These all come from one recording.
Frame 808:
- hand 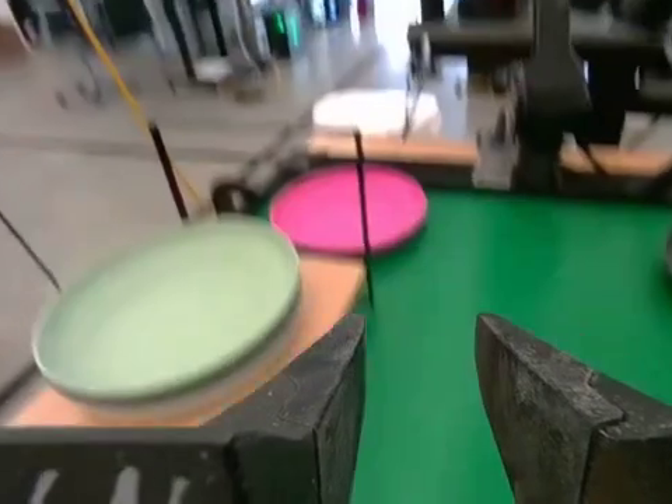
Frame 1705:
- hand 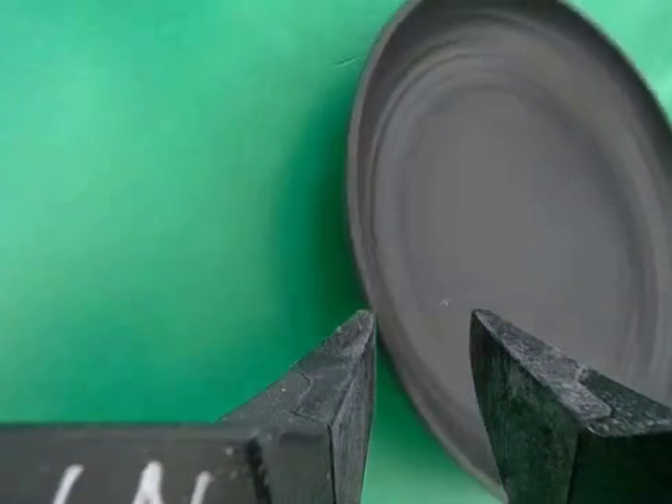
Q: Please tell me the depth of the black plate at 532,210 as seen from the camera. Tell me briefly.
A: Looks like 175 mm.
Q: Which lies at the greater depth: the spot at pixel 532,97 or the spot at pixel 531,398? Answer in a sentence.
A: That would be the spot at pixel 532,97.
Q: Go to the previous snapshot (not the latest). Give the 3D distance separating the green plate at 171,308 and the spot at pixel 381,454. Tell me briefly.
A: roughly 199 mm
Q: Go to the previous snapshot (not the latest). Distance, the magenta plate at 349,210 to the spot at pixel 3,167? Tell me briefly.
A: Just about 3327 mm.
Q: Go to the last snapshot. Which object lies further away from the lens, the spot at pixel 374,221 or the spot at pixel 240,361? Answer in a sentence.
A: The spot at pixel 374,221 is the more distant one.
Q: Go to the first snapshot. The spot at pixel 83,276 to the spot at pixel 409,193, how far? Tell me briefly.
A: About 373 mm apart.
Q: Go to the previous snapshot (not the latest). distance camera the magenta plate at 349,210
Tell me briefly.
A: About 574 mm from the camera.
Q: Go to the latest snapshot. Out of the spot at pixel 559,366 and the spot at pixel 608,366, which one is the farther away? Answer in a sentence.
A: The spot at pixel 608,366 lies farther out.
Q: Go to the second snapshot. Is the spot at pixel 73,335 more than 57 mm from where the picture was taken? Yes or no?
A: Yes.
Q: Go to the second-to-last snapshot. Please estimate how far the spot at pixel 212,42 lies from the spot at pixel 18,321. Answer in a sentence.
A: It's about 3173 mm.
